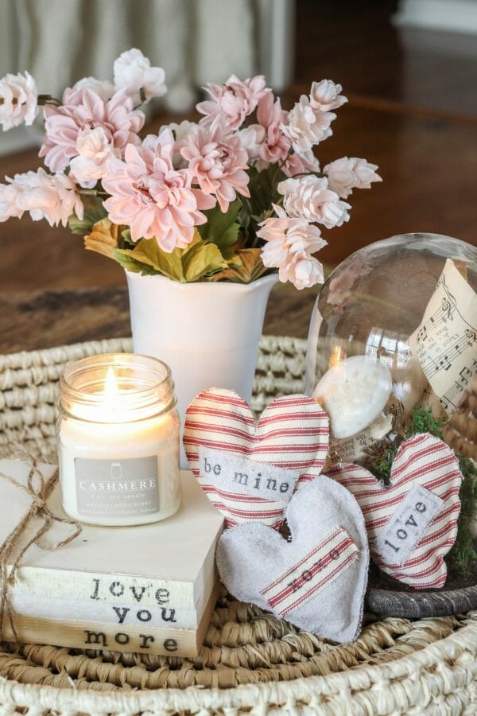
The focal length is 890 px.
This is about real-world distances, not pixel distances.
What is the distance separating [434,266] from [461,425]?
0.15 metres

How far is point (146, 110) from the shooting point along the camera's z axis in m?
3.47

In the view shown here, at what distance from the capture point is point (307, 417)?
72 centimetres

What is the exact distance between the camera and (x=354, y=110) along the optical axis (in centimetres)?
397

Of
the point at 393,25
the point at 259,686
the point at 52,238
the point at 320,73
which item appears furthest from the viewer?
the point at 393,25

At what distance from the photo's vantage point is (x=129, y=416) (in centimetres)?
69

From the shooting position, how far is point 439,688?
0.64 m

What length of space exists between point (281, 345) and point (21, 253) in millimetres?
1734

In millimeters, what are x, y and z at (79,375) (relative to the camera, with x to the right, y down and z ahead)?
(-133, 14, 747)

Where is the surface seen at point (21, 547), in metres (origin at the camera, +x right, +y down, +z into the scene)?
(-0.16, 0.14, 0.68)

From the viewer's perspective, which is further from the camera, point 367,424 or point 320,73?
point 320,73

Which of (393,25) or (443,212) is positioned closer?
(443,212)

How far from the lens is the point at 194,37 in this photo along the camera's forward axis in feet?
12.4

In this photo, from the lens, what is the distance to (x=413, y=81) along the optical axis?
4.38 meters

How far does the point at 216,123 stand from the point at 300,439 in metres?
0.27

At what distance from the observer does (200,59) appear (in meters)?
3.81

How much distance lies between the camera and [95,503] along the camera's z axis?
0.70 metres

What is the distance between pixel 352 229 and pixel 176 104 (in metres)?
1.28

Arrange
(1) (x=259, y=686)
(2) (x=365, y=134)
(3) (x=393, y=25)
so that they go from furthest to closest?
1. (3) (x=393, y=25)
2. (2) (x=365, y=134)
3. (1) (x=259, y=686)

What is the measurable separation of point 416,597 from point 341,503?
10cm

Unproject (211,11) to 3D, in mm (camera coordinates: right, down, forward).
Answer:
(-111, -1437, 3711)

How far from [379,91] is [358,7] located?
2193mm

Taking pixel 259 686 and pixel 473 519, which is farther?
pixel 473 519
